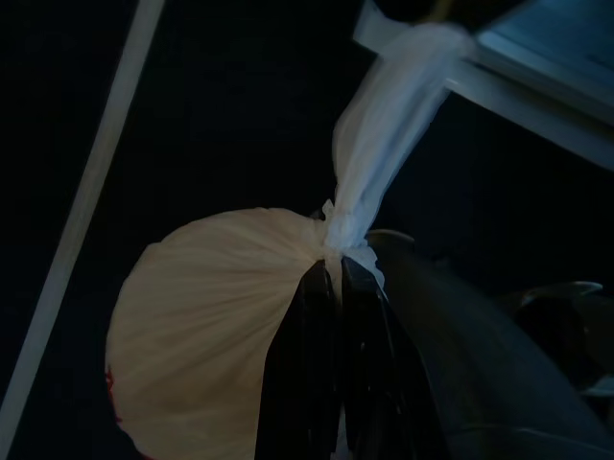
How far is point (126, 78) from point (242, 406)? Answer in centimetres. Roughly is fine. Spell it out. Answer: sixty-eight centimetres
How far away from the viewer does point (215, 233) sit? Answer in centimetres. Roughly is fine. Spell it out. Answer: thirteen centimetres
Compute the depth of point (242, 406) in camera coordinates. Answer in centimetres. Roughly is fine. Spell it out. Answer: eleven centimetres
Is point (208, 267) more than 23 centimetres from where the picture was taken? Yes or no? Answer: no
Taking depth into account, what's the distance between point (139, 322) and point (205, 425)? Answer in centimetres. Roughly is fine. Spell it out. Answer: four centimetres
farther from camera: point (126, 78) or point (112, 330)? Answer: point (126, 78)
